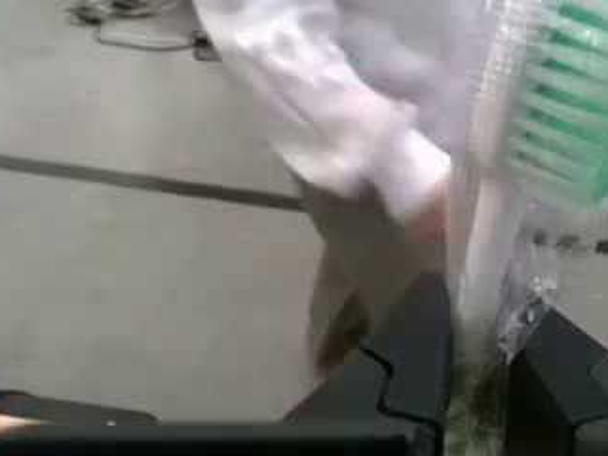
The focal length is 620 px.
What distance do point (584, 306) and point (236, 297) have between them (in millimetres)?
961

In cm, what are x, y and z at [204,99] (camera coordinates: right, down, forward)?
(-38.8, -51.7, 254.9)

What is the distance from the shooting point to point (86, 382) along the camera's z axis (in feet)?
4.97

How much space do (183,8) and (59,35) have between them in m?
0.61

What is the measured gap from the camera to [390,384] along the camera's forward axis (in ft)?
0.22

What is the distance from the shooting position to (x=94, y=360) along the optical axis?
1563mm

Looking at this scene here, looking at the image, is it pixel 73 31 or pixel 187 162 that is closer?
pixel 187 162

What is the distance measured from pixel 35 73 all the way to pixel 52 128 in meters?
0.46

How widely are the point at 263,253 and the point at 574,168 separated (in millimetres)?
1789

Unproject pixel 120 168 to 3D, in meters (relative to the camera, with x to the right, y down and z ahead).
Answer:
(-0.598, -0.204, 2.178)

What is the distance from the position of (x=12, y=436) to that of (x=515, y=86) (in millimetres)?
54

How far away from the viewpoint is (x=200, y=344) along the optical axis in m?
1.59

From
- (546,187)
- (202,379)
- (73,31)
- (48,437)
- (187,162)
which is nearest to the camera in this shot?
(48,437)

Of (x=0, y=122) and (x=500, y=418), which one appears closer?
(x=500, y=418)

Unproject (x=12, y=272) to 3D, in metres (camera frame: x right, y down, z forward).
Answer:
(-0.762, 0.115, 1.797)

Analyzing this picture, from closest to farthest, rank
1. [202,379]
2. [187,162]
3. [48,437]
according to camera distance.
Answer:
[48,437], [202,379], [187,162]

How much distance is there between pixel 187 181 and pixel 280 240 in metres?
0.43

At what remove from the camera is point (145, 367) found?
154.4 cm

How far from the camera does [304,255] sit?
6.029 ft

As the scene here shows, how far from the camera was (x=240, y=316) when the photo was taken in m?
1.66

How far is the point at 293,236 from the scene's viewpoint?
6.255ft

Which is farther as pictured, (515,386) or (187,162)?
(187,162)

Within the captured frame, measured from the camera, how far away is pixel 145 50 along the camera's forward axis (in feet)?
9.43
